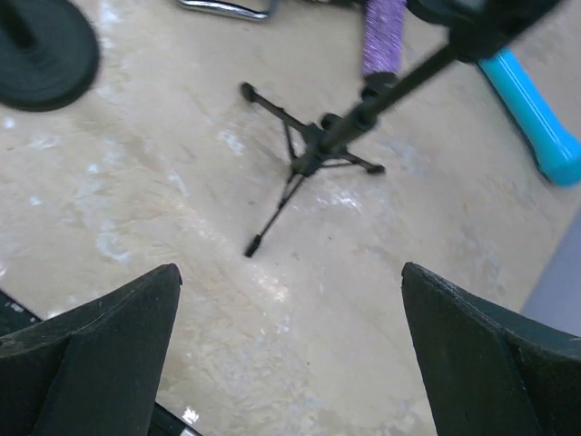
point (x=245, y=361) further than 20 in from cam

No.

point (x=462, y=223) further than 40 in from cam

No.

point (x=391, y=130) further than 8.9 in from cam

Yes.

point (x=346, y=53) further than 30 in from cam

No.

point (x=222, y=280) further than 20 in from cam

No.

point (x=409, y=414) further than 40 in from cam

No.

